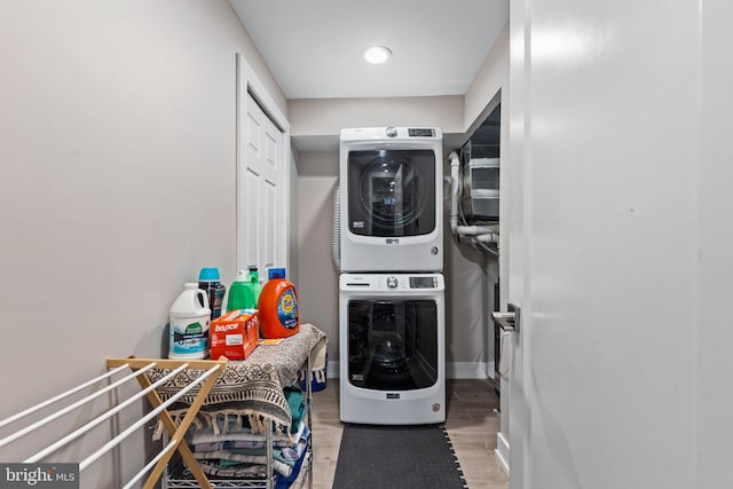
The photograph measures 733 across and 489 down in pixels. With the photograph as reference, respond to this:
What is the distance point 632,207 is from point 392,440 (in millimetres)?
2070

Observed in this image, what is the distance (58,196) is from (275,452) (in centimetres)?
98

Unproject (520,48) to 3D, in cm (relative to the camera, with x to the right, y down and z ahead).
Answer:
(35, -44, 81)

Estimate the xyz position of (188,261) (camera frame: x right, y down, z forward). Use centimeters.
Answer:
(-64, 6, 128)

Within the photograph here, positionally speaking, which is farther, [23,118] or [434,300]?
[434,300]

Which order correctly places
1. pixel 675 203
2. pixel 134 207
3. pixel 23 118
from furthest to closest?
pixel 134 207 → pixel 23 118 → pixel 675 203

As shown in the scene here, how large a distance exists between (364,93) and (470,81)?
29.5 inches

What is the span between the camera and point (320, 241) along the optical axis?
3170 millimetres

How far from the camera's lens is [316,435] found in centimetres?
219

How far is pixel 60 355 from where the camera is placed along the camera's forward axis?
76cm

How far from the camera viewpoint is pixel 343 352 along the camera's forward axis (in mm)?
2316

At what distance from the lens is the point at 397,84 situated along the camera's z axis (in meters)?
2.51

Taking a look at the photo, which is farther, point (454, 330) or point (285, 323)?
point (454, 330)

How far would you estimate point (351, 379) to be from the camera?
2307 millimetres

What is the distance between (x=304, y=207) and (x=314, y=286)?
0.70m

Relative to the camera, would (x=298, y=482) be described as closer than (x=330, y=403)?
Yes

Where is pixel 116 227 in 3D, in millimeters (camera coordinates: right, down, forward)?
(-643, -44, 922)

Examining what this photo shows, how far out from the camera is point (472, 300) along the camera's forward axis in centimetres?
314

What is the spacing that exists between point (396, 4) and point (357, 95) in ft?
3.32

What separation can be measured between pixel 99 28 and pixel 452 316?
9.54 ft

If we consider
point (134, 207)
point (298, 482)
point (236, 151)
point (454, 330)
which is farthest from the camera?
point (454, 330)

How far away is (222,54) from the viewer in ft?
5.21

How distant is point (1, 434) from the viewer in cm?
64
